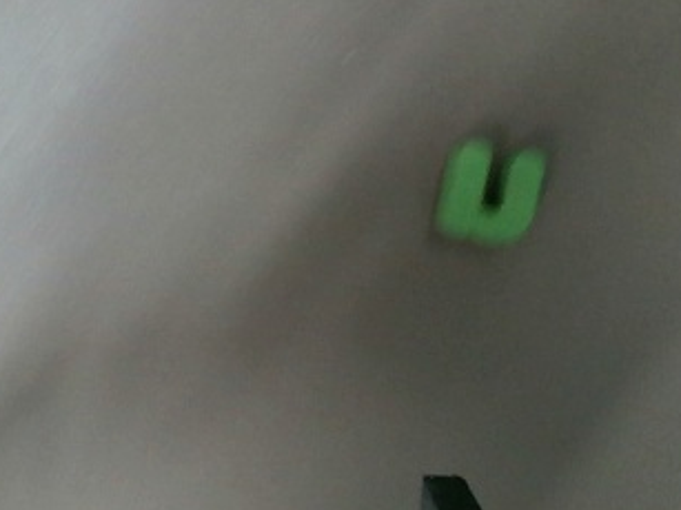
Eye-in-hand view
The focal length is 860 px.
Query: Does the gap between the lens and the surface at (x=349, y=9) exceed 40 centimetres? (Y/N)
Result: N.
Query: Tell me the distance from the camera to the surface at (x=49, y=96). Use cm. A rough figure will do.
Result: 21 centimetres.
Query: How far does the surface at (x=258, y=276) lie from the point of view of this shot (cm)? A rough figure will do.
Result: 23 centimetres.
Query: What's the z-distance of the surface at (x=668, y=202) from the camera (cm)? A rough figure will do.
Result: 25 centimetres.
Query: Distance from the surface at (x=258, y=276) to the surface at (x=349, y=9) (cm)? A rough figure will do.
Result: 7 centimetres.
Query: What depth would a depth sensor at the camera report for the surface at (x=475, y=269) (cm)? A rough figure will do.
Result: 24 centimetres.
